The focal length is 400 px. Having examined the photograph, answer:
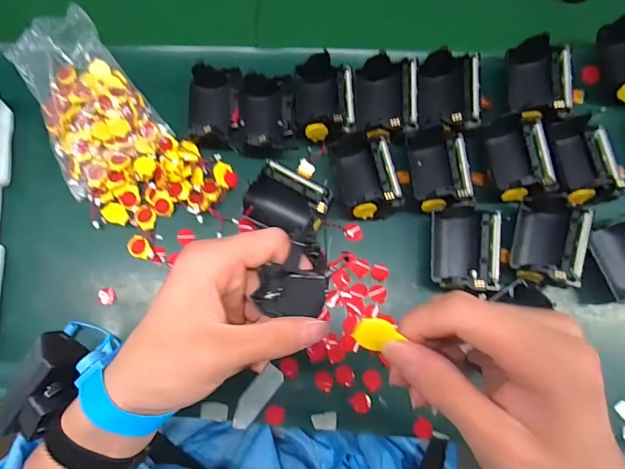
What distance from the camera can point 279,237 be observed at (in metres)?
0.222

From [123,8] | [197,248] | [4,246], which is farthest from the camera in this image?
[123,8]

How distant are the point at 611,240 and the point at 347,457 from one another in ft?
1.045

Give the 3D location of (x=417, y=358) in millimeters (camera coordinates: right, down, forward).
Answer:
(49, 60, 195)

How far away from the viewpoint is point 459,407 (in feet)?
0.616

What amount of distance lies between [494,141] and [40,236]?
0.442m

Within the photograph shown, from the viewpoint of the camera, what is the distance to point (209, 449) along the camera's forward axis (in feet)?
1.526

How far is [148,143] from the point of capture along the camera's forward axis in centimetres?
38.4

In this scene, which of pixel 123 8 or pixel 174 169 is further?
pixel 123 8

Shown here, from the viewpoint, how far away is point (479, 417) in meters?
0.185

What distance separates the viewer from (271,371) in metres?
0.352

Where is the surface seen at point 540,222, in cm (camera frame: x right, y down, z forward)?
(19.9, -0.9, 38.4)

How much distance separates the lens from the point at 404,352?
19.7 centimetres

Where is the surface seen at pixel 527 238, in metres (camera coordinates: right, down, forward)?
(0.188, 0.005, 0.381)

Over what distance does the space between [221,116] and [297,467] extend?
14.40 inches

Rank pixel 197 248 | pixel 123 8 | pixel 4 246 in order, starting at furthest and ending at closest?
pixel 123 8 > pixel 4 246 > pixel 197 248

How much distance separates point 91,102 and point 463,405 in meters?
0.386

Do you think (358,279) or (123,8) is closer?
(358,279)

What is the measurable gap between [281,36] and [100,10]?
0.329 metres

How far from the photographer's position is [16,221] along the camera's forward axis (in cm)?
37.0

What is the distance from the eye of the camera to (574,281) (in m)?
0.355

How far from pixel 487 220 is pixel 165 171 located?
0.294 m

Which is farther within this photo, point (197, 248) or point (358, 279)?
point (358, 279)
